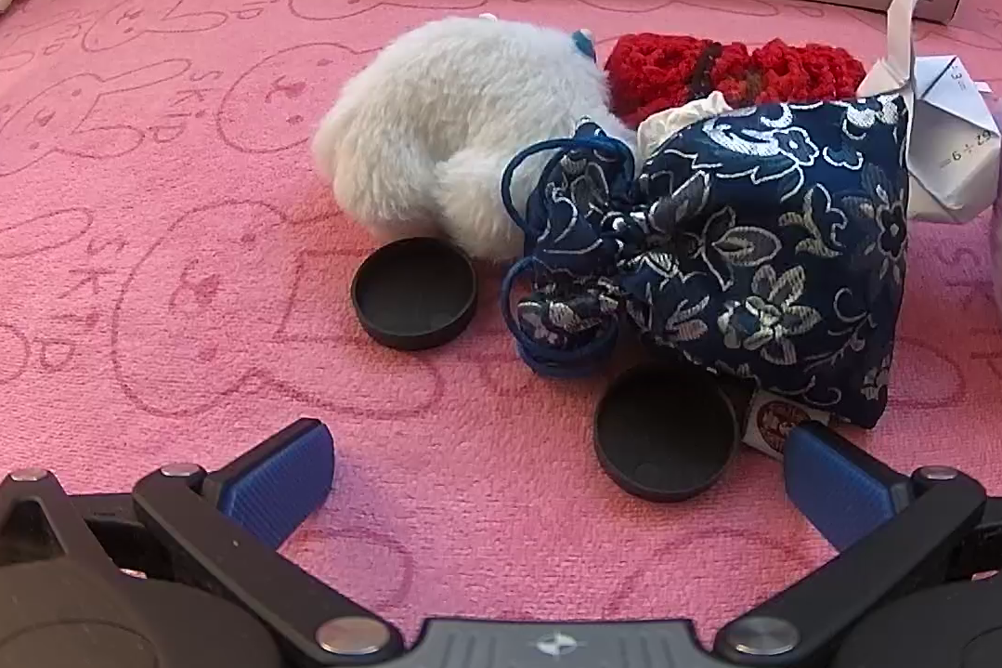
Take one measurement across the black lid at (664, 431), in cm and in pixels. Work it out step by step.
Actual size ≈ 3.4 cm
Edges: (596, 408), (735, 455)
Size in pixels = sqrt((735 - 596)^2 + (455 - 408)^2) = 147 px
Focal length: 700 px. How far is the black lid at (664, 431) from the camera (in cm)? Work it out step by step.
Depth = focal length * actual size / size in pixels = 700 * 3.4 / 147 = 16.2 cm
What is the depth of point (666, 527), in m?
0.144
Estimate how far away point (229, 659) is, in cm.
5.2
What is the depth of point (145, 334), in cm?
17.5
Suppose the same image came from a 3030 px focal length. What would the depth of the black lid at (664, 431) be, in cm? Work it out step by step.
Depth = focal length * actual size / size in pixels = 3030 * 3.4 / 147 = 70.1 cm
